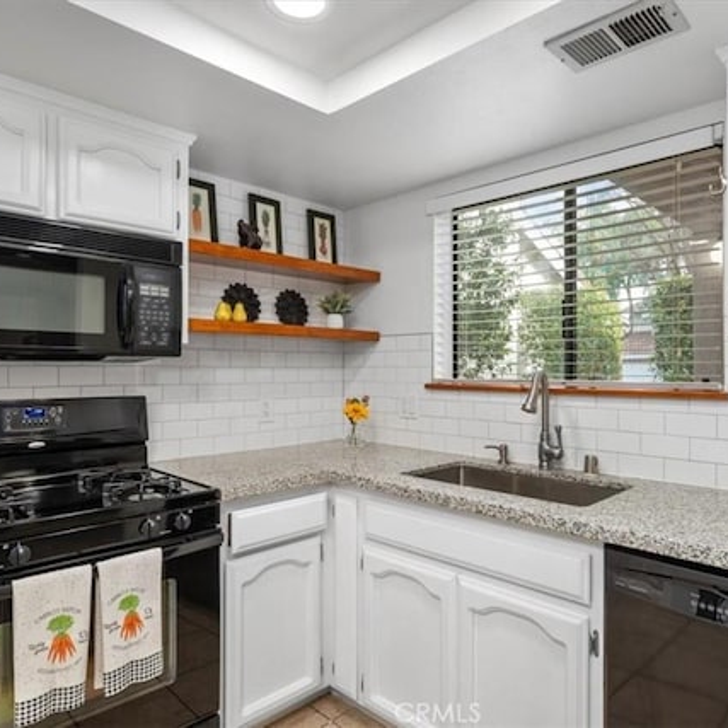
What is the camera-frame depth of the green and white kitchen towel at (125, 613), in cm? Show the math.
Edges: (126, 554), (126, 689)
Physical span across the view: about 36.0 cm
Span in pixels = 689 - 554 = 135 px
Focal length: about 580 px
Depth = focal length * physical span / span in pixels = 580 * 36.0 / 135 = 154.7 cm
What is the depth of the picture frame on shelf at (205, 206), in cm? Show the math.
Edges: (203, 180), (204, 240)
Physical span across the view: about 25.4 cm
Span in pixels = sqrt((204 - 203)^2 + (240 - 180)^2) = 60 px
Depth = focal length * physical span / span in pixels = 580 * 25.4 / 60 = 245.5 cm
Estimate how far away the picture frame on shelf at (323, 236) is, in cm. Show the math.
Edges: (320, 210), (323, 262)
Physical span across the view: about 26.3 cm
Span in pixels = sqrt((323 - 320)^2 + (262 - 210)^2) = 52 px
Depth = focal length * physical span / span in pixels = 580 * 26.3 / 52 = 293.3 cm
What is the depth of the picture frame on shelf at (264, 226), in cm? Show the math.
Edges: (263, 196), (266, 251)
Physical span across the view: about 25.7 cm
Span in pixels = sqrt((266 - 263)^2 + (251 - 196)^2) = 55 px
Depth = focal length * physical span / span in pixels = 580 * 25.7 / 55 = 271.0 cm
